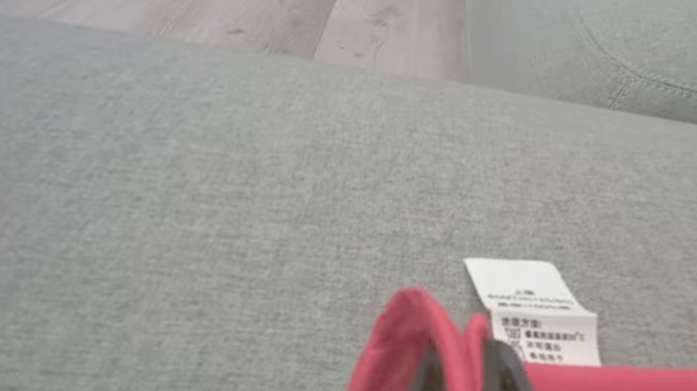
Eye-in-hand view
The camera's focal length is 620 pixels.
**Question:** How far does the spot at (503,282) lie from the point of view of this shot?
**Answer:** I'd say 153 mm.

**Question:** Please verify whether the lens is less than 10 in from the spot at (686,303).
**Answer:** Yes

